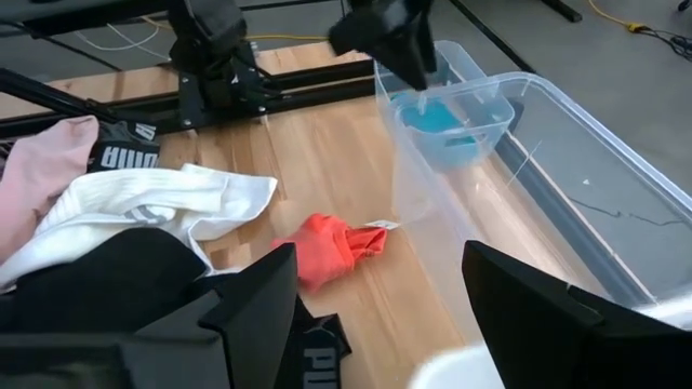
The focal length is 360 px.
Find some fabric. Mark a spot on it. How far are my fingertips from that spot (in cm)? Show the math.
Where the fingertips would meet: pixel (390, 256), depth: about 10.9 cm
Fabric: pixel (332, 244), depth: about 36.8 cm
Forward = object depth - fingertip depth = 36.8 - 10.9 = 25.9 cm
Right of the fingertips: about -3.5 cm
Down from the fingertips: about 3.2 cm
Total distance = sqrt(forward^2 + right^2 + down^2) = sqrt(25.9^2 + (-3.5)^2 + 3.2^2) = 26.3 cm
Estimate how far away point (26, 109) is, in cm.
52.5
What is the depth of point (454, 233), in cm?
26.7
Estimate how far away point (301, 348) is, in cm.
28.2
